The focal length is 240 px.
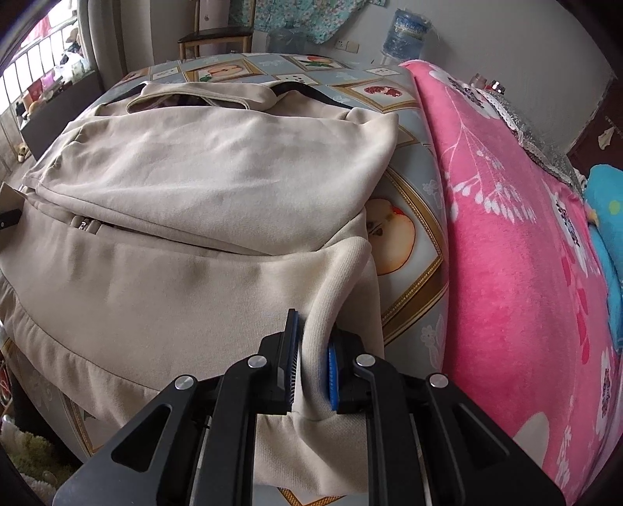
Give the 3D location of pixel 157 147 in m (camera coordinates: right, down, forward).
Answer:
(-0.148, -0.108, 0.182)

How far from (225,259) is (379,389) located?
114mm

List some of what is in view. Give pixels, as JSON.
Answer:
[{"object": "water jug", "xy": [405, 33]}, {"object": "pink flowered blanket", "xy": [525, 241]}]

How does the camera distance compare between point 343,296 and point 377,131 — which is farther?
point 377,131

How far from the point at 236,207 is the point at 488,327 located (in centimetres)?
20.9

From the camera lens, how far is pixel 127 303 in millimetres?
116

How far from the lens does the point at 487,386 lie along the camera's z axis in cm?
12.1

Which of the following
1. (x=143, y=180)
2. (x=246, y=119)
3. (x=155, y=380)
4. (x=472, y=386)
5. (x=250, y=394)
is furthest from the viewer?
(x=246, y=119)

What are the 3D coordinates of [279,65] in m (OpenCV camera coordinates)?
(-0.059, -0.382, 0.359)

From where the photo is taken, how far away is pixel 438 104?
32.6 centimetres

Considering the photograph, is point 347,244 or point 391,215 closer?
point 347,244

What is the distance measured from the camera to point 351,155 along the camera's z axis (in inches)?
7.73

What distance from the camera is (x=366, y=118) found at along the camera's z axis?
23.4 cm

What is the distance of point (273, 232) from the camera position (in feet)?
0.45

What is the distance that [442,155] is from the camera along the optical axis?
260 mm

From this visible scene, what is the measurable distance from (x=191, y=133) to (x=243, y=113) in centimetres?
5.6

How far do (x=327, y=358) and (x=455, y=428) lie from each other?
5.6 cm

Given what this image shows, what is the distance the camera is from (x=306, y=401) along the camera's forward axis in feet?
0.27
